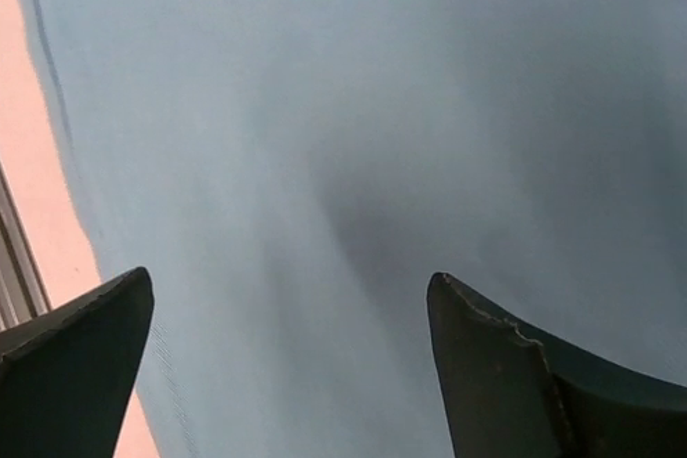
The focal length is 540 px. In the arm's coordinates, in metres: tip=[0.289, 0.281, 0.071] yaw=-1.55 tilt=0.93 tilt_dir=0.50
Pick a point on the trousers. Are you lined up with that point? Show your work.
Trousers: at (324, 93)
Spot straight below the gripper: (375, 259)
Gap right in the picture ≈ -0.020 m
Gap up in the picture ≈ 0.059 m
Picture right, in the arm's axes = (cos(yaw), sin(yaw)) = (cos(-1.55), sin(-1.55)) = (0.021, -1.000)
Picture up, in the arm's axes = (-sin(yaw), cos(yaw)) = (1.000, 0.021)
Move = gap right * picture right + gap up * picture up = -0.020 * (0.021, -1.000) + 0.059 * (1.000, 0.021) = (0.059, 0.021) m
Target = tip + move = (0.289, 0.281) + (0.059, 0.021) = (0.348, 0.302) m
Length of the move = sqrt(0.059^2 + 0.021^2) = 0.063 m
Lined up (within 0.02 m)? 0.063 >= 0.02, so no
